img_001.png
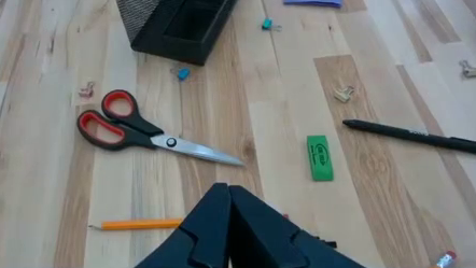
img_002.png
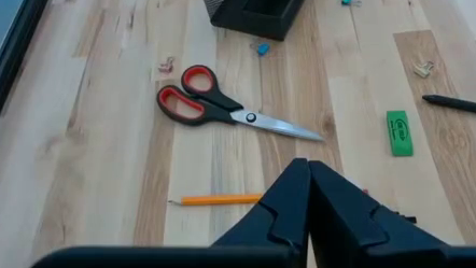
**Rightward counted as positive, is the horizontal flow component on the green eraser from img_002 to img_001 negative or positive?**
negative

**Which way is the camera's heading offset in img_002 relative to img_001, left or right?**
left

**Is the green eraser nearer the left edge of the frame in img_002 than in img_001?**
no

